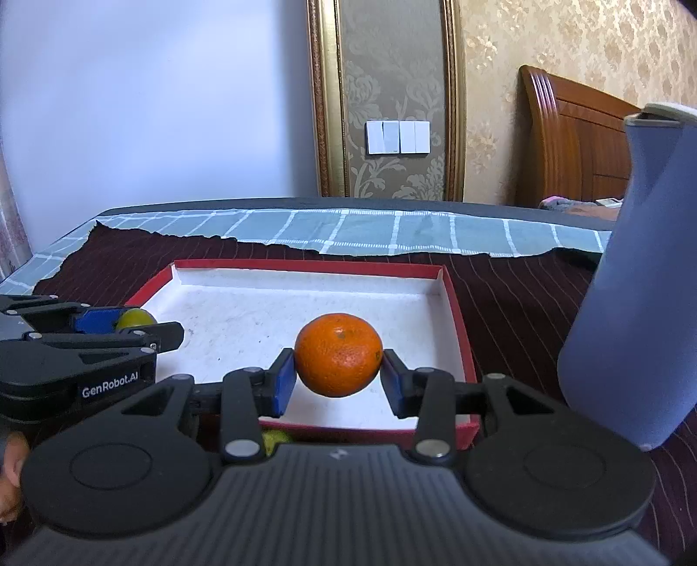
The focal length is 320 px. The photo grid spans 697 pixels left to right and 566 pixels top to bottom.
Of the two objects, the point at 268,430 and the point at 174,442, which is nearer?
the point at 174,442

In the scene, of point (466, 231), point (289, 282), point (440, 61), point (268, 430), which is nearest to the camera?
point (268, 430)

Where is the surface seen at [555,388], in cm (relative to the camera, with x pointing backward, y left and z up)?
(-21.3, -18.0, -9.3)

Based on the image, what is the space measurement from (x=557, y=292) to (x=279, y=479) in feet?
1.24

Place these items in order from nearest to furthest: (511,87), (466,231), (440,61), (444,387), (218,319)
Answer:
(444,387)
(218,319)
(466,231)
(440,61)
(511,87)

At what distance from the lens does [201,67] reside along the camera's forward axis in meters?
0.74

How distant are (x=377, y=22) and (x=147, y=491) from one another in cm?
93.2

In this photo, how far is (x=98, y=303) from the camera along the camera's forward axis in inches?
14.12

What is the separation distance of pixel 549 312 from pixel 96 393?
0.38 meters

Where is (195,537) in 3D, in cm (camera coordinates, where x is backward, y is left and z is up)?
(-3.2, 2.1, -3.8)

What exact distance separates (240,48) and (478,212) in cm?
77.0

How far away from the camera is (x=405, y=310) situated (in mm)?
313

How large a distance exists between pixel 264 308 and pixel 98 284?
300 millimetres

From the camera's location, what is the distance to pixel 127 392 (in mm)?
116

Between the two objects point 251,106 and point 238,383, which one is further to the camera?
point 251,106

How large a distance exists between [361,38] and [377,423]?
84.7cm

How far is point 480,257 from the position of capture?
386mm

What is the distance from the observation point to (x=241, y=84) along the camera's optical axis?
0.78 m

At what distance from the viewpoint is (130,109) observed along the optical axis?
769 millimetres

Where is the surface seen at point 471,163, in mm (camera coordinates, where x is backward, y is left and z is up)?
(-896, -411, 348)

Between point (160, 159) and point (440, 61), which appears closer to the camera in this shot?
point (440, 61)

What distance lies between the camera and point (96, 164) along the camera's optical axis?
0.83 m

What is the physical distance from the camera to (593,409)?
0.554ft
